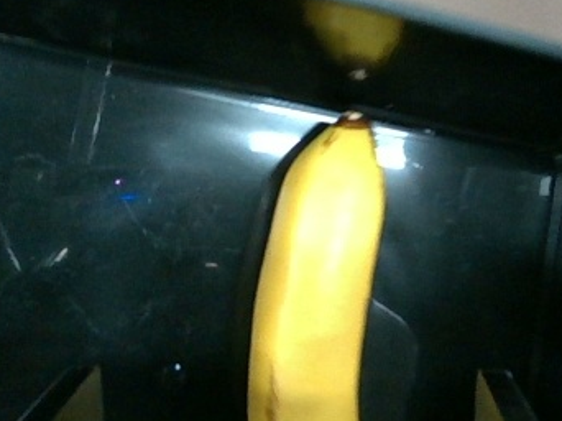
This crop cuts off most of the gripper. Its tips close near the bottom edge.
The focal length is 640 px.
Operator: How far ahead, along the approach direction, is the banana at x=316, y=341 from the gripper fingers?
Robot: Approximately 1.7 inches.
